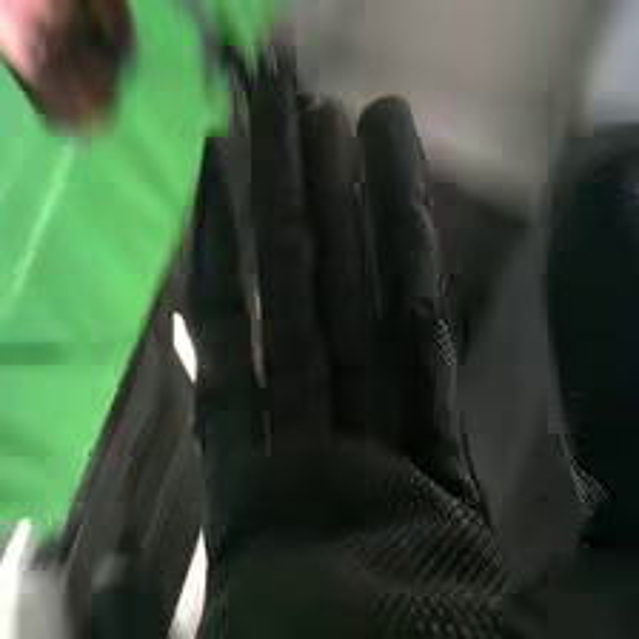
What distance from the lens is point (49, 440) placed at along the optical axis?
42.65 inches

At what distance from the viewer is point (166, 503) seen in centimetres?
229.3

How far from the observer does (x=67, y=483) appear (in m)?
1.180

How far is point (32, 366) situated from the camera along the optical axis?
38.41 inches

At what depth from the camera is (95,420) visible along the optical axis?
120.6cm

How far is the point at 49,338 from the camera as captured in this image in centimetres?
99.1

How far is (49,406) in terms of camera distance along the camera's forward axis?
3.455 feet

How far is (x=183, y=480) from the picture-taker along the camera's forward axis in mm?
2269

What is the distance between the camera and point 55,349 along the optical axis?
1.013 meters

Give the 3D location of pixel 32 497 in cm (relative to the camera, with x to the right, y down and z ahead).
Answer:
(-98.5, 34.6, 108.7)

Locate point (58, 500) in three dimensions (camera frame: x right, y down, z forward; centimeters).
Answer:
(-97.0, 38.0, 117.3)
